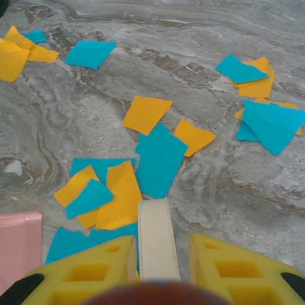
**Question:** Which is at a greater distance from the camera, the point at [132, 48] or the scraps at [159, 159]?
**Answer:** point at [132, 48]

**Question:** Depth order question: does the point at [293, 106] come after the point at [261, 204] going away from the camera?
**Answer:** yes

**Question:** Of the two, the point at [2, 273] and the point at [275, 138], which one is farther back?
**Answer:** point at [275, 138]

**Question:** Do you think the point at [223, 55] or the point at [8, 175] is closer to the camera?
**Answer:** point at [8, 175]

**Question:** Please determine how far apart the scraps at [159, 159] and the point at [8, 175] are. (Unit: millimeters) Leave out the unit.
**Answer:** 172

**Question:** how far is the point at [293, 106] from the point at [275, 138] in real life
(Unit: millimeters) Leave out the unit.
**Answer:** 64

